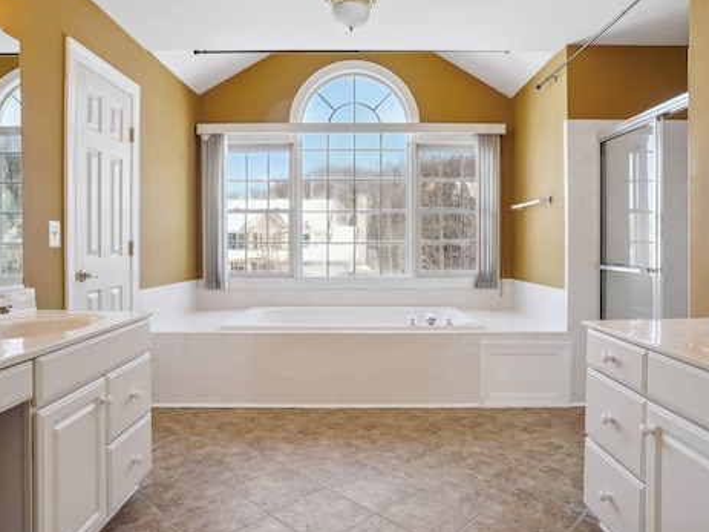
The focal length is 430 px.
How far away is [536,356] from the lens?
9.49 ft

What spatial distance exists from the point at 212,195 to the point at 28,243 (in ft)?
6.76

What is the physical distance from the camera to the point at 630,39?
2.82m

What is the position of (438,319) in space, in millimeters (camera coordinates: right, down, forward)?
(702, 445, 3577)

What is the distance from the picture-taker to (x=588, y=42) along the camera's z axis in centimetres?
280

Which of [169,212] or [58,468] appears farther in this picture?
[169,212]

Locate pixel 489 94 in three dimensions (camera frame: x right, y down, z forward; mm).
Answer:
(1228, -1562, 3911)

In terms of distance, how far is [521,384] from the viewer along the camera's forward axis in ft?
9.48

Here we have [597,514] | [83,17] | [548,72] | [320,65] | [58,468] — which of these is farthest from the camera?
[320,65]

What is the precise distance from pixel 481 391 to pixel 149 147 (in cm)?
286

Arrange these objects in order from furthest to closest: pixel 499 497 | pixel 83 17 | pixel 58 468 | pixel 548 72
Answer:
pixel 548 72 > pixel 83 17 > pixel 499 497 > pixel 58 468

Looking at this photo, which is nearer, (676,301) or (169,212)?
(676,301)

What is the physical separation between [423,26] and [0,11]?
211 cm

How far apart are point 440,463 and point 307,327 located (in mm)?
1218

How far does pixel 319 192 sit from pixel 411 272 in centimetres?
115

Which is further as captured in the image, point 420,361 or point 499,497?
point 420,361

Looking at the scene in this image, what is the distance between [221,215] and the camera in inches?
153

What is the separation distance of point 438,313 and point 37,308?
2.76 m

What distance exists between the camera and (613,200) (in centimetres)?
283

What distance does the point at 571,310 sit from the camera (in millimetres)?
2931

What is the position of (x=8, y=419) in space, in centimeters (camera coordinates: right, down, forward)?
(-95, 42, 118)

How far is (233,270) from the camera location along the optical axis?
4.10 m

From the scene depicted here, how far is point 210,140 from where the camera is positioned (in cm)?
388
